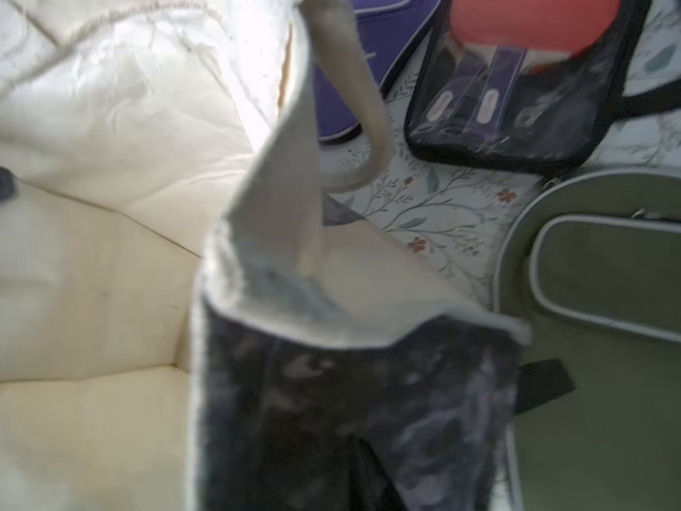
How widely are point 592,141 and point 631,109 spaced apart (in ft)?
0.167

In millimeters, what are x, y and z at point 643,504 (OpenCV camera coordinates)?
(194, 151, 247)

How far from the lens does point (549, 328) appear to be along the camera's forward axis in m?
0.289

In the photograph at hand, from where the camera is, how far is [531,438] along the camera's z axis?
0.275 metres

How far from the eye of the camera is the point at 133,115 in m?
0.197

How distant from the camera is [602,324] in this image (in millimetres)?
276

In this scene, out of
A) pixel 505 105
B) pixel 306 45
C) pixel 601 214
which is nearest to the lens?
pixel 306 45

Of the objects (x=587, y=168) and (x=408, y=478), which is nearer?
(x=408, y=478)

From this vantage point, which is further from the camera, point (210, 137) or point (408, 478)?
point (210, 137)

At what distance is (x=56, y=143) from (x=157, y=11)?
0.119 meters

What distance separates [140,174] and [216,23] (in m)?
0.148

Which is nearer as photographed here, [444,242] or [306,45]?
[306,45]

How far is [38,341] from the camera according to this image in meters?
0.264

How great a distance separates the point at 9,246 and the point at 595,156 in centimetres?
47.9

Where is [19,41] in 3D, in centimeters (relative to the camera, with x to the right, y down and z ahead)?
(-15.0, -9.3, 15.0)

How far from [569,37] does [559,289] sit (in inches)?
8.54

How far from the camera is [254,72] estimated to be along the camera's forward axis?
11.6 cm

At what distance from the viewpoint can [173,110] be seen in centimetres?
19.7

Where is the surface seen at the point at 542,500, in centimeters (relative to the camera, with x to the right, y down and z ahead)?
(14.2, 16.2, 26.3)

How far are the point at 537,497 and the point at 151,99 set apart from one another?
13.97 inches

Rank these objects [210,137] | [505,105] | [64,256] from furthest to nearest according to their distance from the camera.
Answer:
1. [505,105]
2. [64,256]
3. [210,137]

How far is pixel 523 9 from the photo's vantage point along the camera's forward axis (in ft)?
1.192

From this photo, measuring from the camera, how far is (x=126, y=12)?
0.479 ft
